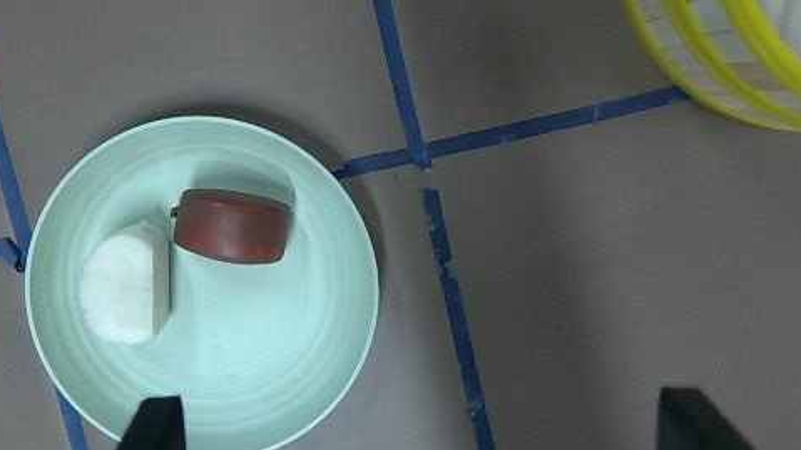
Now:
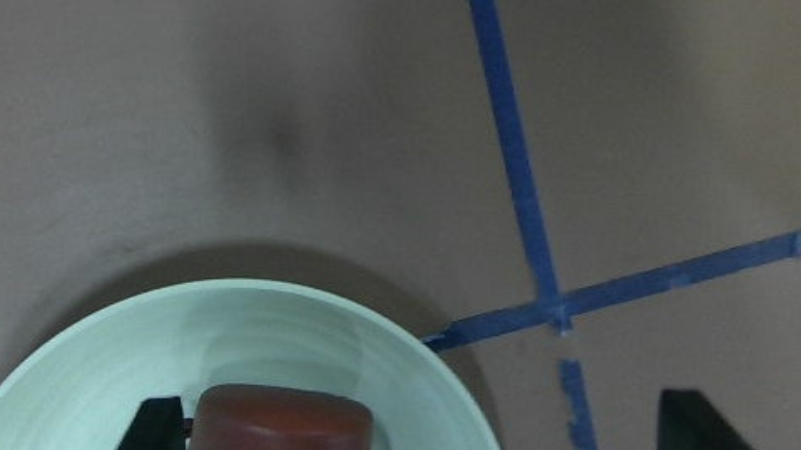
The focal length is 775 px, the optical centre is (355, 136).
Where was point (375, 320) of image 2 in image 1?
[288, 145]
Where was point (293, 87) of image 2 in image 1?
[247, 4]
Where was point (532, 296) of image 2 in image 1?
[405, 144]
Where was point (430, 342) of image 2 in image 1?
[335, 170]
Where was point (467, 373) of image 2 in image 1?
[357, 192]
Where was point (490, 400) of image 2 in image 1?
[377, 212]
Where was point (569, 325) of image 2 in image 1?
[430, 164]
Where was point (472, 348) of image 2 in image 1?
[364, 178]
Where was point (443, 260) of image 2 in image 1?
[345, 118]
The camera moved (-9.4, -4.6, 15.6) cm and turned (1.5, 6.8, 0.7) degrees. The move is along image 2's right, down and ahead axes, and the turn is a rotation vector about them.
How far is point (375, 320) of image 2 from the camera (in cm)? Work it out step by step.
In image 1: (288, 145)
Lens distortion: small
With the camera's turn undone = (288, 145) rotated by (-1.5, -6.8, -0.7) degrees = (194, 167)
Parallax in x = 194 - 375 = -181 px
Pixels from centre = 194 - 355 = -161 px
Depth = (focal length * move right - pixels from centre * move ahead) / parallax = (775 * (-9.4) - (-161) * 15.6) / (-181) = (-7285 - (-2511.6)) / (-181) = -4773.4 / (-181) = 26.4 cm
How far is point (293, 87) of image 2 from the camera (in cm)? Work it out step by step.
In image 1: (247, 4)
Lens distortion: small
With the camera's turn undone = (247, 4) rotated by (-1.5, -6.8, -0.7) degrees = (150, 24)
Parallax in x = 150 - 293 = -143 px
Pixels from centre = 150 - 355 = -205 px
Depth = (focal length * move right - pixels from centre * move ahead) / parallax = (775 * (-9.4) - (-205) * 15.6) / (-143) = (-7285 - (-3198)) / (-143) = -4087 / (-143) = 28.6 cm
